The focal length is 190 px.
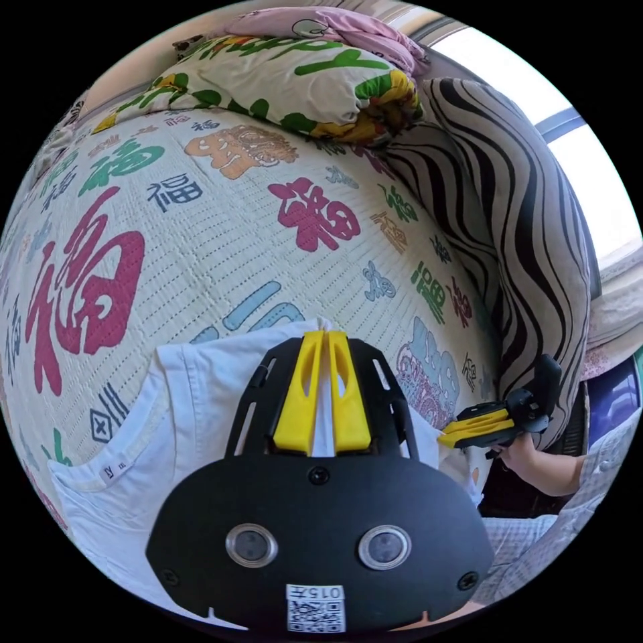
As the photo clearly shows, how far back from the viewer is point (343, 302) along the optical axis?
0.199 metres

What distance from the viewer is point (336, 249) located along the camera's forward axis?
217 mm

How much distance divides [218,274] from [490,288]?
0.644 metres

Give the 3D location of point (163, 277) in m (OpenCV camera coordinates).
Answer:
(-0.138, -0.043, 0.121)

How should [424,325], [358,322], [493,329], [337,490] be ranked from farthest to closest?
[493,329], [424,325], [358,322], [337,490]

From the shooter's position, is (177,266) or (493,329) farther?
(493,329)

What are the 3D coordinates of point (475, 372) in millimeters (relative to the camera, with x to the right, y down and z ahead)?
(330, 95, 329)

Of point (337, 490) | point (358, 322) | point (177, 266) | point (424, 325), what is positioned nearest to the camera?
point (337, 490)

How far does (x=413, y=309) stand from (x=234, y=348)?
23.8cm

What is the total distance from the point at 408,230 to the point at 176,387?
0.434m

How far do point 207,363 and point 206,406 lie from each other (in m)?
0.033

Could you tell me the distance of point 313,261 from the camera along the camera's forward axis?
0.195m

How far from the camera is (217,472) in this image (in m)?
0.043

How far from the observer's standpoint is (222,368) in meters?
0.129

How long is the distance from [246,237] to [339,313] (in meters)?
0.123

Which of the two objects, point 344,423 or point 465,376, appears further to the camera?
point 465,376

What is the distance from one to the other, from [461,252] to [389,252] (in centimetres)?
35.3

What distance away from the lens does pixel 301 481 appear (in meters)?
0.044

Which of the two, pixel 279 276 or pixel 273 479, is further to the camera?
pixel 279 276

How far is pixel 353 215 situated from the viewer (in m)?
0.256

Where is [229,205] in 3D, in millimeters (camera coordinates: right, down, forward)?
(-107, -137, 167)

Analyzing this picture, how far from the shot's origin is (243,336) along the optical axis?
142mm

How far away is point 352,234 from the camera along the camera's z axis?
0.240m
